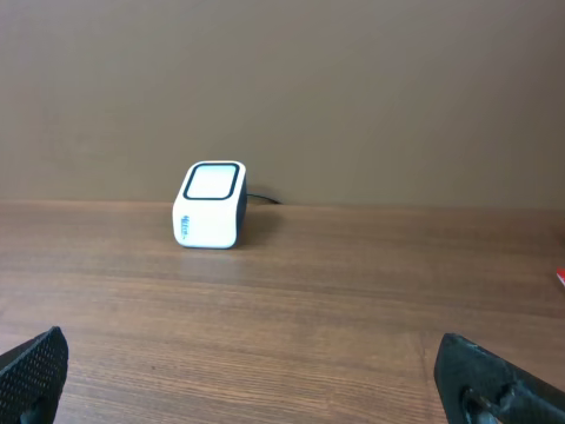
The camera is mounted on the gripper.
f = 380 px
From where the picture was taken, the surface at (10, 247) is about 0.537 m away.
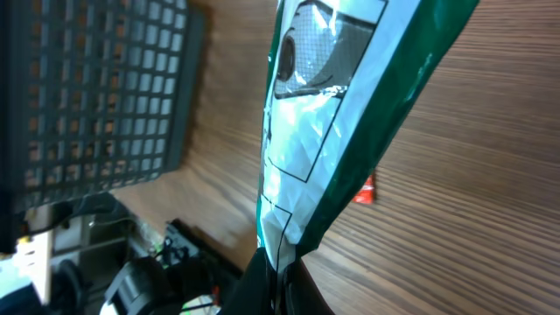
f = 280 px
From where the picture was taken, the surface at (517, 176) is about 0.239 m away.
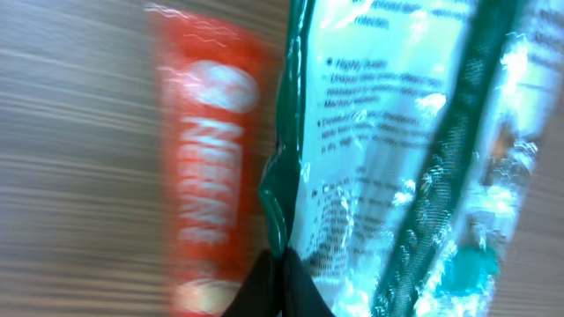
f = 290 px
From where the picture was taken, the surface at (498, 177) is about 0.148 m away.
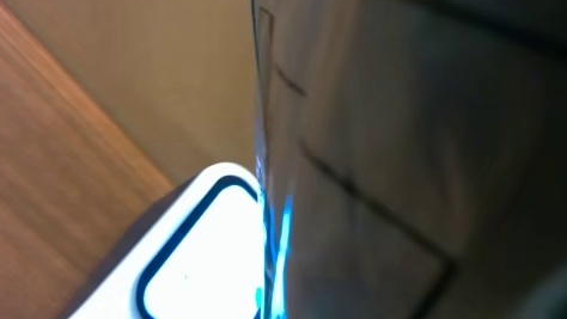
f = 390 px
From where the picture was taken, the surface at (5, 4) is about 0.257 m away.
